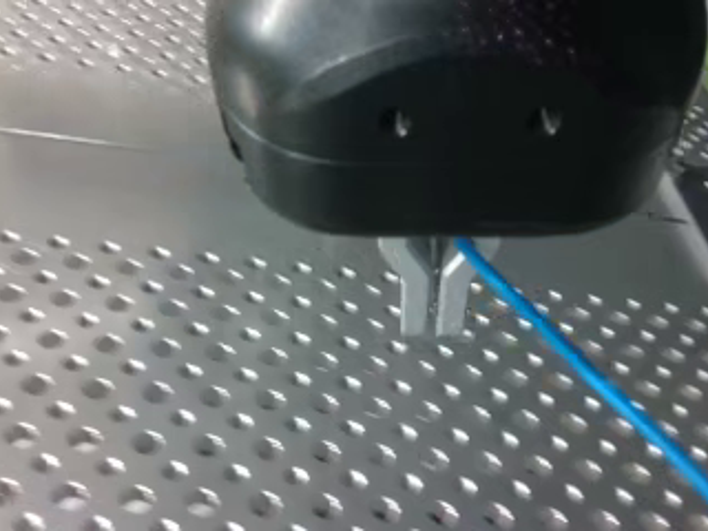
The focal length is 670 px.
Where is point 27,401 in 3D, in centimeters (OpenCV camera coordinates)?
(-11.1, 4.6, 23.3)

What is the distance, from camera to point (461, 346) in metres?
0.283

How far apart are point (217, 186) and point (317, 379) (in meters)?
0.119

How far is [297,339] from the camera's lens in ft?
0.901

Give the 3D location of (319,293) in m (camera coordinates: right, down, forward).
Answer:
(-0.015, 0.012, 0.292)

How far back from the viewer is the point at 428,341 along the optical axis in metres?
0.282

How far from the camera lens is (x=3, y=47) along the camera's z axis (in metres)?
0.378

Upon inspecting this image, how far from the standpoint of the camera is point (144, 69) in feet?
1.272

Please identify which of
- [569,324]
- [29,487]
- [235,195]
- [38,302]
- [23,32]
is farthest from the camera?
[23,32]

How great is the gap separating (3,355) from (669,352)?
0.275m

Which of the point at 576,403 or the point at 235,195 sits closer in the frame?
the point at 576,403

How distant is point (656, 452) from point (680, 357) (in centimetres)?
5.9

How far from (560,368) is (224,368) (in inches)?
5.54

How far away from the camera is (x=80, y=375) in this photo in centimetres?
24.4

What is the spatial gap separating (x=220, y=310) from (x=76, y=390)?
0.062m

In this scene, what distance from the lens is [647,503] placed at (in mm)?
244

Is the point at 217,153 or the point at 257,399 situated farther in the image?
the point at 217,153

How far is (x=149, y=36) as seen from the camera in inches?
16.25

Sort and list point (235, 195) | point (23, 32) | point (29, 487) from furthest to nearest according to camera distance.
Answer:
1. point (23, 32)
2. point (235, 195)
3. point (29, 487)

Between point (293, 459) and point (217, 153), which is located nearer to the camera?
point (293, 459)

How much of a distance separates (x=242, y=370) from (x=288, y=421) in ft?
0.091

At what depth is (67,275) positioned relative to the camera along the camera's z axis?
27.5cm

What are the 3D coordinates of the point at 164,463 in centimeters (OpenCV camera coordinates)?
(-6.3, 6.6, 22.5)
